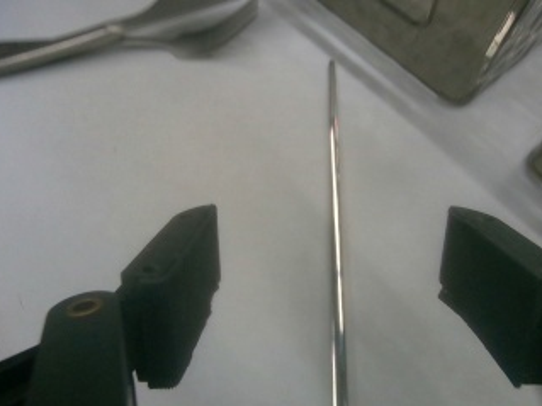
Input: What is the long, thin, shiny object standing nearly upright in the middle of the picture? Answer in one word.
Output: Rod
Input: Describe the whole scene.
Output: Two dark gripper fingers reach in from the lower left and right over a pale surface, with a thin, shiny metal rod between them. Another metallic object lies at the upper left, and part of a dark grey, metallic-looking object shows at the upper right.
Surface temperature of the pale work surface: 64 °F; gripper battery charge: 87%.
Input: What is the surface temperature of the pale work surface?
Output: The surface temperature of the pale work surface is 64 °F.
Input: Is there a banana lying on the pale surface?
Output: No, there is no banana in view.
Input: How far does the thin metal rod @ <333, 221> lie from the point of view of this shot?
Output: about 174 millimetres
Input: how far between pixel <502, 238> and the thin metal rod @ <333, 221>
Output: about 100 millimetres
Input: Estimate how far from the lens pixel <90, 233> is.
Output: about 184 millimetres
Input: Looking at this photo, what's the depth of pixel <459, 298>?
Output: about 89 millimetres
